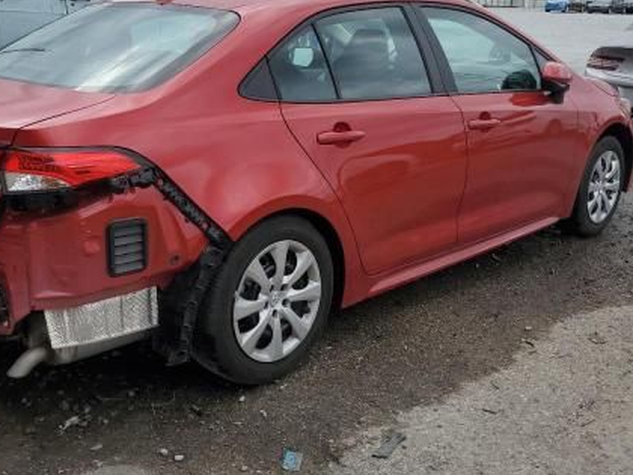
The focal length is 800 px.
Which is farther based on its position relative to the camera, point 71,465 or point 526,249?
point 526,249

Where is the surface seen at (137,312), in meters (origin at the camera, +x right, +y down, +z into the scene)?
(-0.64, 0.27, 2.86)

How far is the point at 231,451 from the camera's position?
9.57 ft

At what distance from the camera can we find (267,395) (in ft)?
10.8

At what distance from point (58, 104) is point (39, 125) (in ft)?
0.79

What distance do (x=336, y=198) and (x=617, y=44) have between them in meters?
6.38

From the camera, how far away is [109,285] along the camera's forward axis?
8.83ft

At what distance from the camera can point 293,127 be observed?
126 inches

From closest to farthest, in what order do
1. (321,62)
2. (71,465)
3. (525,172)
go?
(71,465)
(321,62)
(525,172)

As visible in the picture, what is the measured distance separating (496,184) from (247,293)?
173cm

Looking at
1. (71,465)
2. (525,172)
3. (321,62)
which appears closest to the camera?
(71,465)

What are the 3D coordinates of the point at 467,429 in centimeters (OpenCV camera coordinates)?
(58, 73, 315)

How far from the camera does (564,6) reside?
48.4 metres

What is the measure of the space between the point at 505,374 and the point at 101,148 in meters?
2.03

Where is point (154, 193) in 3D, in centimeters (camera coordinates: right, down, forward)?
(-56, -15, 272)

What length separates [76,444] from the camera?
2.91 meters

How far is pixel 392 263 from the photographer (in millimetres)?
3769

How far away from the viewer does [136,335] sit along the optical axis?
2.90 m

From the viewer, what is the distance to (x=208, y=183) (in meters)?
2.86

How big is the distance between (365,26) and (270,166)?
104 cm

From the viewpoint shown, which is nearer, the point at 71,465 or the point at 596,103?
the point at 71,465

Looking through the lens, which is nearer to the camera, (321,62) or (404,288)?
(321,62)

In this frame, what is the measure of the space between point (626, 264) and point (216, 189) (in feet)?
10.3
